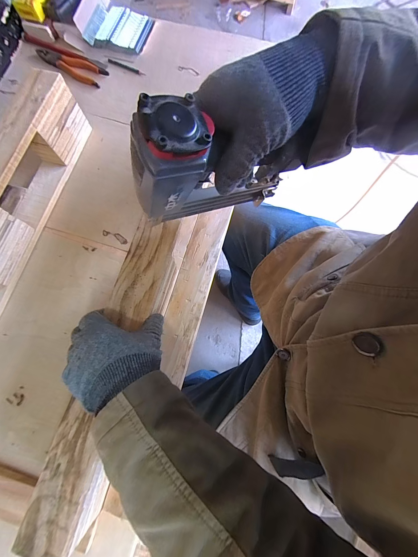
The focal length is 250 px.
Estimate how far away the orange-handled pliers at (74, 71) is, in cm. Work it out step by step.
Edges: (36, 50), (104, 75)
True size across the line of sight ≈ 17.3 cm
Size in the image = sqrt((104 - 36)^2 + (75 - 50)^2) = 72 px
Distance from the camera = focal length * true size / size in the image = 250 * 17.3 / 72 = 60.1 cm
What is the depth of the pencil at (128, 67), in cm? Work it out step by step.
Edges: (107, 59), (145, 74)
True size across the line of sight ≈ 9.8 cm
Size in the image = sqrt((145 - 107)^2 + (74 - 59)^2) = 41 px
Distance from the camera = focal length * true size / size in the image = 250 * 9.8 / 41 = 59.8 cm
